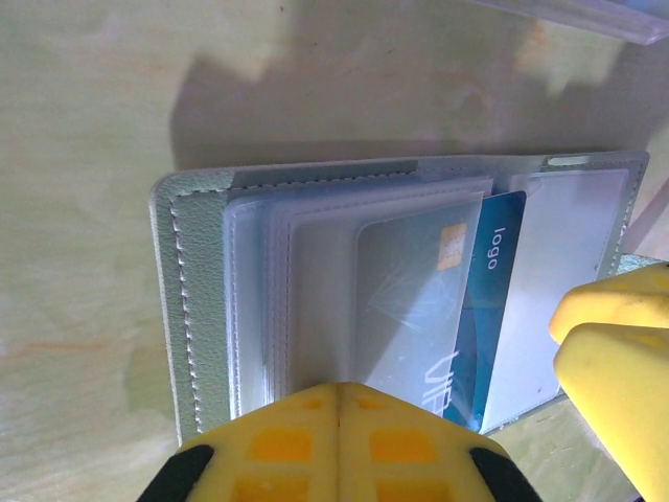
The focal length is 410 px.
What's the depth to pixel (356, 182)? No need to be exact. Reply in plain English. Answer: About 8 centimetres.
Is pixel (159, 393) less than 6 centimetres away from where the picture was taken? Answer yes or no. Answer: No
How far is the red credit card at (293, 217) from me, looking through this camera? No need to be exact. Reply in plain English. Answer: This photo doesn't show any red credit card.
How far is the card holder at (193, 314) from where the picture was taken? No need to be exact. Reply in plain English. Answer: Approximately 8 centimetres.
